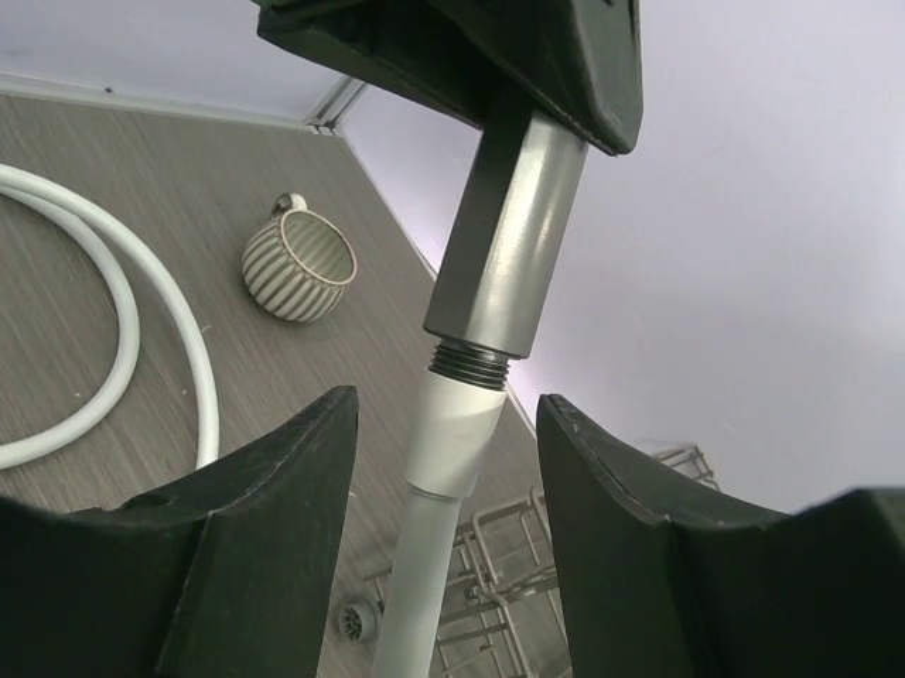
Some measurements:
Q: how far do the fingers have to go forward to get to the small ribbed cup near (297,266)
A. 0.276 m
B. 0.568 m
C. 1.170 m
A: A.
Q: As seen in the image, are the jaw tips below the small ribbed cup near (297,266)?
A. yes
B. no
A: A.
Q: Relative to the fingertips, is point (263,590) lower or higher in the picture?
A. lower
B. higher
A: A.
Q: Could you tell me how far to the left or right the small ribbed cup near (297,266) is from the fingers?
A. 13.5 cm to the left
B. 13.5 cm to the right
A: A.
